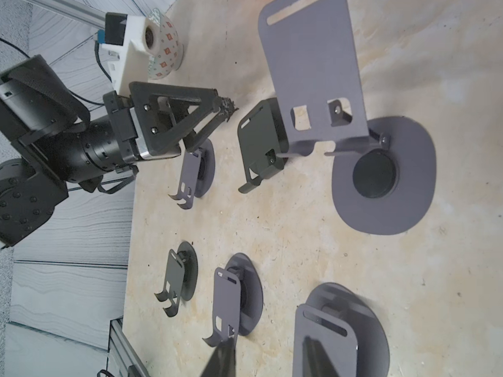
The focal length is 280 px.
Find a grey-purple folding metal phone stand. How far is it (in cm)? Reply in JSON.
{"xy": [384, 168], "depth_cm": 20.8}
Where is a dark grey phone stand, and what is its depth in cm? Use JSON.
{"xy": [181, 261], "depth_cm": 42.3}
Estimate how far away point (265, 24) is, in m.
0.16
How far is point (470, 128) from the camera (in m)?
0.17
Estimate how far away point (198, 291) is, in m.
0.41
